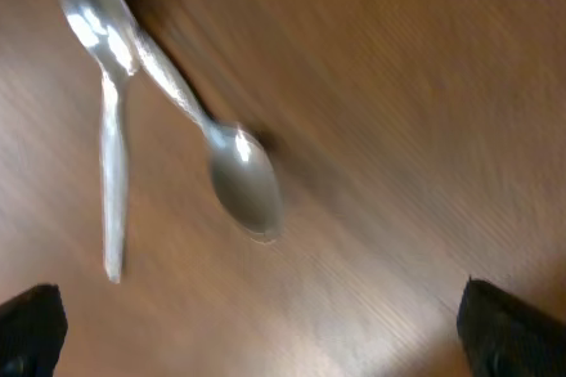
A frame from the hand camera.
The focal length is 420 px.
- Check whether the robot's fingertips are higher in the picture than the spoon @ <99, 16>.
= no
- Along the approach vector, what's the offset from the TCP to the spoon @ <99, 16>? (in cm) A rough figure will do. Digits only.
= 9
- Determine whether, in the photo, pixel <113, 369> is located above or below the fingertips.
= below
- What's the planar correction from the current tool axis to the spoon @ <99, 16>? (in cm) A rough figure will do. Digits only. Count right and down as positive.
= -6, -5
